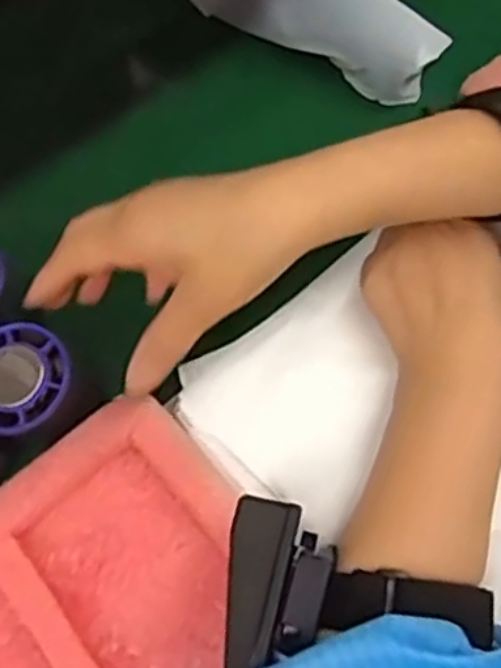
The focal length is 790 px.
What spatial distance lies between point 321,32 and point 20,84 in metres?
0.310

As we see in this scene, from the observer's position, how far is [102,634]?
398mm

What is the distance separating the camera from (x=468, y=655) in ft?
0.988

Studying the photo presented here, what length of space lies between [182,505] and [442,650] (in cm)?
15.3

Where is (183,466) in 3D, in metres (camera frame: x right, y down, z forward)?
(-0.031, 0.061, 0.414)

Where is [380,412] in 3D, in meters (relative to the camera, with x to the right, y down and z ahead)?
(0.066, 0.037, 0.408)

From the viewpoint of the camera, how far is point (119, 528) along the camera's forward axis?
0.414 m

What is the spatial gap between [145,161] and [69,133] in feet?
0.237

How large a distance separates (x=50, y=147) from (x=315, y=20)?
31.4 centimetres

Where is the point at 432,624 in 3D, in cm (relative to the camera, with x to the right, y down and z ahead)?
(6.8, 10.4, 30.9)

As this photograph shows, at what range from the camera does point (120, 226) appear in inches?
14.41

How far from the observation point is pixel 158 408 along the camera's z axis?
41.8 centimetres

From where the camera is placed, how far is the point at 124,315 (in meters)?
0.461

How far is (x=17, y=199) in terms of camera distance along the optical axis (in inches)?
28.87

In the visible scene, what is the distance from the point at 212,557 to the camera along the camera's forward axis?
0.406 meters

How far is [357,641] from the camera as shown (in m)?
0.298

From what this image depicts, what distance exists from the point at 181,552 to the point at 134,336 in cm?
12.2
